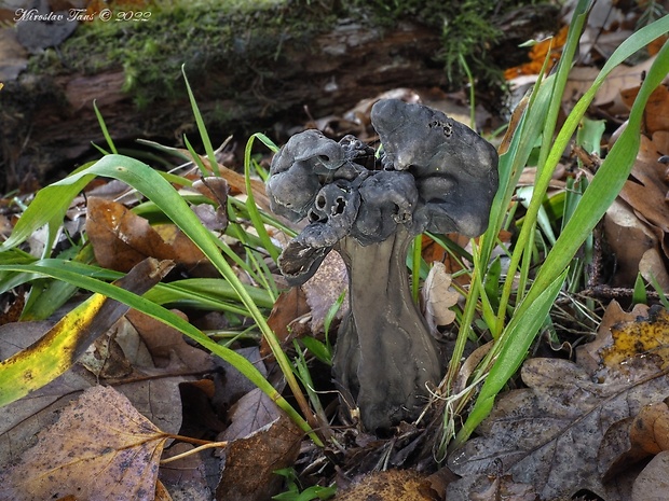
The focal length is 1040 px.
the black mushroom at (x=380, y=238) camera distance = 10.4 in.
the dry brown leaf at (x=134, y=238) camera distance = 14.0 in.
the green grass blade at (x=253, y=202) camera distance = 12.5 in.
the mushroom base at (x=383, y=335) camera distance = 11.3 in.
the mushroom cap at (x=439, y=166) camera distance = 10.5 in.
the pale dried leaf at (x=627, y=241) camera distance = 13.3 in.
